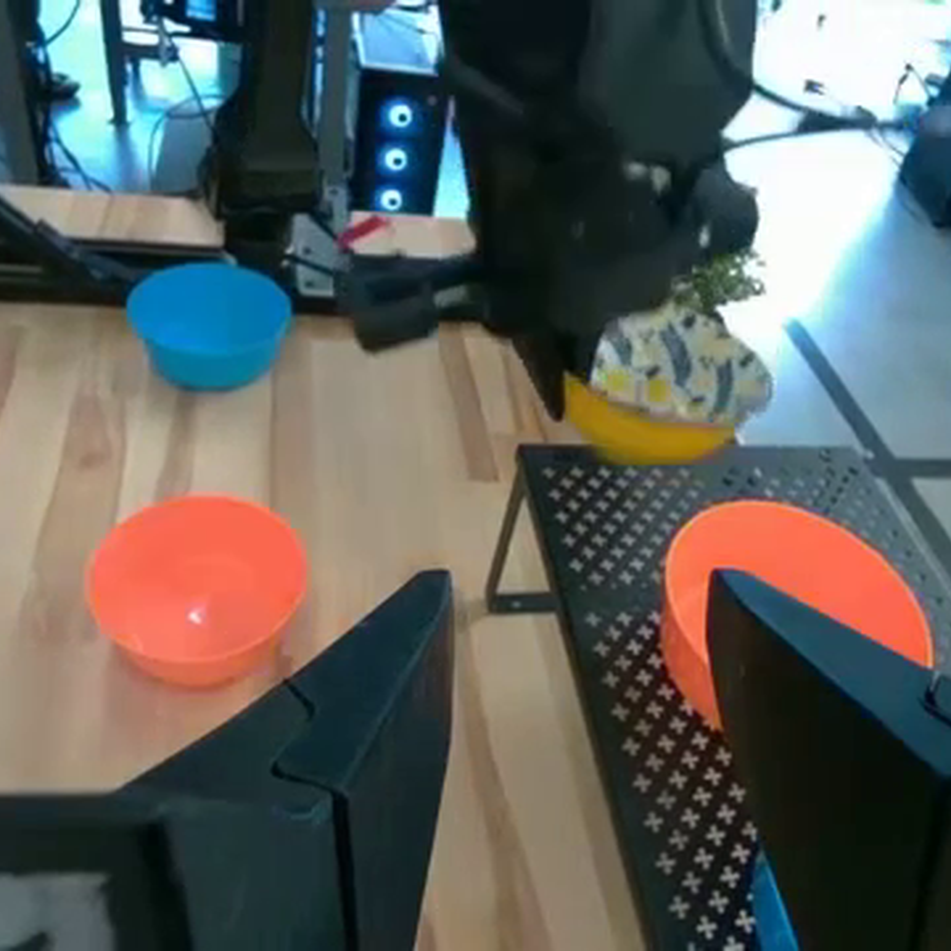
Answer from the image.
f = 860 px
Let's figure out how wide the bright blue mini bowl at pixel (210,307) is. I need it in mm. 115 millimetres
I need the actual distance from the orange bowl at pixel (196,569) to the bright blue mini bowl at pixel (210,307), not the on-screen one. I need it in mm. 262 millimetres
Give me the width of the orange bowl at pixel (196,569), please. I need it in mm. 115 millimetres
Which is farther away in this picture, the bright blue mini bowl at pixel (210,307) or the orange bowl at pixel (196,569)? the bright blue mini bowl
